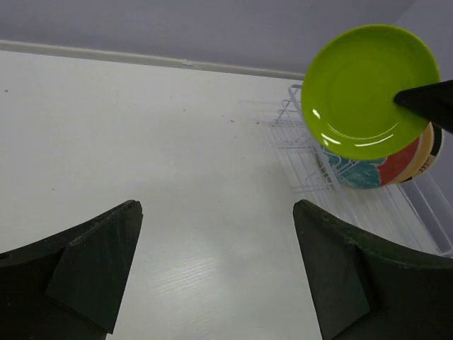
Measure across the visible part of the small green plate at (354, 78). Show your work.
Physical size ≈ 15.1 cm
Edge pixels: (350, 158), (387, 25)
Size in pixels = √((387 − 350)² + (158 − 25)²) = 138 px
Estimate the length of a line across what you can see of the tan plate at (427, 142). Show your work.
Physical size ≈ 10.9 cm
Edge pixels: (403, 180), (433, 132)
Size in pixels = √((433 − 403)² + (180 − 132)²) = 57 px
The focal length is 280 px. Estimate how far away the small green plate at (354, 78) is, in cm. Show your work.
Depth = focal length × physical size / size in pixels = 280 × 15.1 / 138 = 30.6 cm
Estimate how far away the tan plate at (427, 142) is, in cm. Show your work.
Depth = focal length × physical size / size in pixels = 280 × 10.9 / 57 = 53.5 cm
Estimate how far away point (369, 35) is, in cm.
31.3
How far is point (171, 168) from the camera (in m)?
0.476
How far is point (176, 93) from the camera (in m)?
0.571
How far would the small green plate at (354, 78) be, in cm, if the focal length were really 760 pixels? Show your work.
Depth = focal length × physical size / size in pixels = 760 × 15.1 / 138 = 83.2 cm
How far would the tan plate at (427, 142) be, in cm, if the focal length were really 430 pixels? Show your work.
Depth = focal length × physical size / size in pixels = 430 × 10.9 / 57 = 82.2 cm
